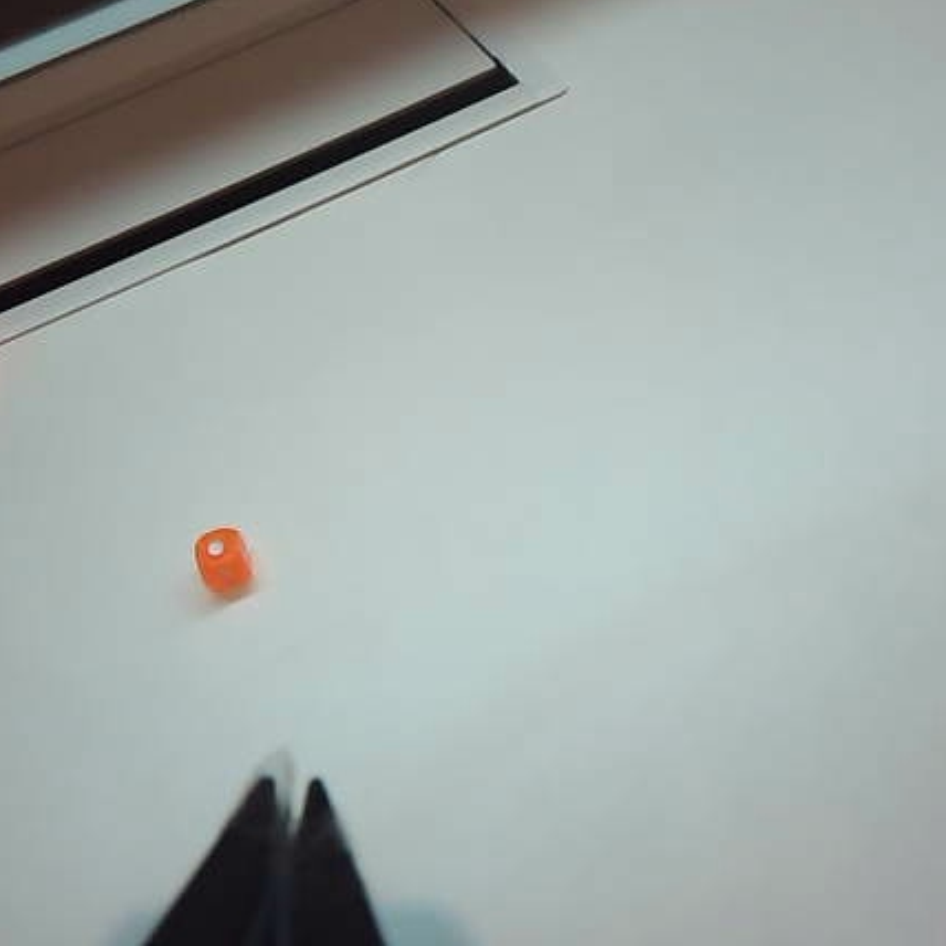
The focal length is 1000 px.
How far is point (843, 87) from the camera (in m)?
0.329
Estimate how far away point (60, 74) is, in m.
0.421
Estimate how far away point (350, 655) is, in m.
0.242
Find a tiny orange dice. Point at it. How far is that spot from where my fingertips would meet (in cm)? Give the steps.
Where the fingertips would meet: pixel (285, 820), depth ≈ 9.5 cm
Tiny orange dice: pixel (224, 560), depth ≈ 25.0 cm
Forward = object depth - fingertip depth = 25.0 - 9.5 = 15.5 cm
Right of the fingertips ≈ -3.1 cm
Down from the fingertips ≈ -0.2 cm
Total distance = √(forward² + right² + down²) = √(15.5² + (-3.1)² + (-0.2)²) = 15.8 cm
